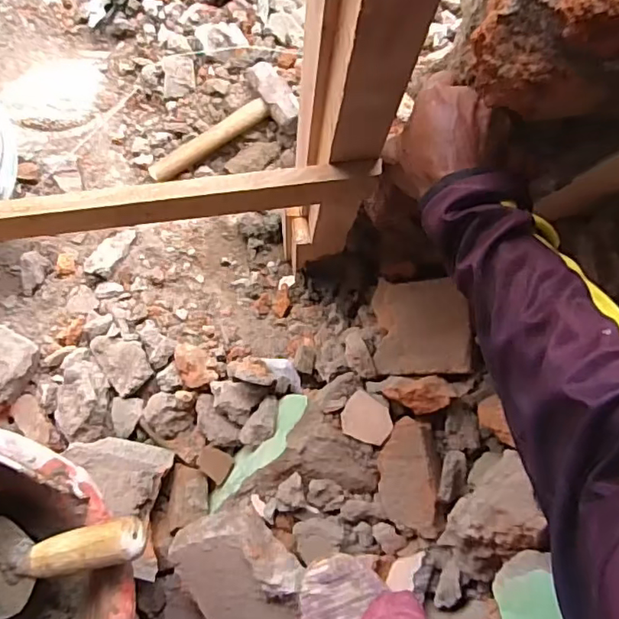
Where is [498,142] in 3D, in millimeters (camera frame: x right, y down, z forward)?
(146, -131, 446)

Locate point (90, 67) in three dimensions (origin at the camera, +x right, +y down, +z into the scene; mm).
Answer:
(-378, -415, 927)

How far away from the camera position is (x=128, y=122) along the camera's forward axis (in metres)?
0.898

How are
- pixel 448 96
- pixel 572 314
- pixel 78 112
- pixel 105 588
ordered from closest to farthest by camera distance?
pixel 572 314, pixel 448 96, pixel 105 588, pixel 78 112

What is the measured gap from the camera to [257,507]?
0.673 m

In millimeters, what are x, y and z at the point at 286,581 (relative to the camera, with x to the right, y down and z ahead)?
(-27, 296, 620)

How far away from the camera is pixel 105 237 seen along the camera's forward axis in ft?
2.762

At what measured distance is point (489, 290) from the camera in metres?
0.381

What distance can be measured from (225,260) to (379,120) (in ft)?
1.703

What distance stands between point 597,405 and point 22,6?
3.536 ft

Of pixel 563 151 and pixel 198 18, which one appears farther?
pixel 198 18

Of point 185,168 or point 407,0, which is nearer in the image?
point 407,0

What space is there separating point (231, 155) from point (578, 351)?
67.6cm

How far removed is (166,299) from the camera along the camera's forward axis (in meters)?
0.803

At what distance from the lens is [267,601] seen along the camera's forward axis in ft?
2.105

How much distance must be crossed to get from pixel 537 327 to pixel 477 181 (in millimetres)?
109

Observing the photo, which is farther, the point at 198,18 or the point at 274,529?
the point at 198,18

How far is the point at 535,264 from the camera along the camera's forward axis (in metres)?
0.373

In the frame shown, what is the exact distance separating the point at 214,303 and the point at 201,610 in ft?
1.299

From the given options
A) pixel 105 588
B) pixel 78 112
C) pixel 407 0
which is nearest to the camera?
pixel 407 0

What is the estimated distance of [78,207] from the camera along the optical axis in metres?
0.419

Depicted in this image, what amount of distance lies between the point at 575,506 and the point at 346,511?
0.361m

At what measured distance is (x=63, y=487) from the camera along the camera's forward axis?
18.80 inches
